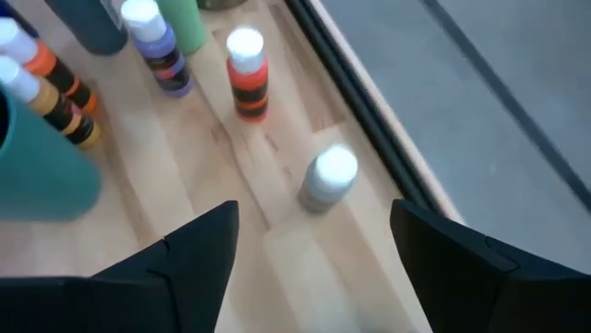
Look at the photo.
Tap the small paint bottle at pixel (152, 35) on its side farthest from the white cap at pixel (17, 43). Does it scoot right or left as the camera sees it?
Left.

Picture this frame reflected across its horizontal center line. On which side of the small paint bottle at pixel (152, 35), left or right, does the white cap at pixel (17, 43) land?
Left.

